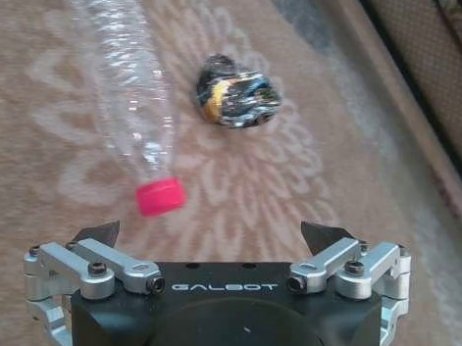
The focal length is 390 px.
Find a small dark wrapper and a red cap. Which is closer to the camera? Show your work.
Small dark wrapper: at (235, 95), depth ≈ 40.0 cm
Red cap: at (160, 195), depth ≈ 24.4 cm
Compare the depths: 24.4 < 40.0
Answer: red cap
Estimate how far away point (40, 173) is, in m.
0.235
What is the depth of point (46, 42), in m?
0.284
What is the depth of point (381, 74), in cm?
135.5
